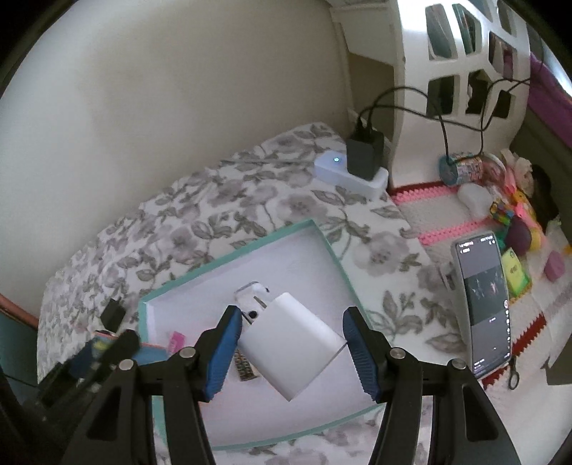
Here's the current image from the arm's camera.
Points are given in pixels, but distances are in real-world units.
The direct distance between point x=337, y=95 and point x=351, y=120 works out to 3 inches.
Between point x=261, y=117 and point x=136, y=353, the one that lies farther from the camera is point x=261, y=117.
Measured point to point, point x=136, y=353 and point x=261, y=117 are 20 inches apart.
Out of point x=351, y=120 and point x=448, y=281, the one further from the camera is point x=351, y=120.
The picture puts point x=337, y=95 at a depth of 17 inches.
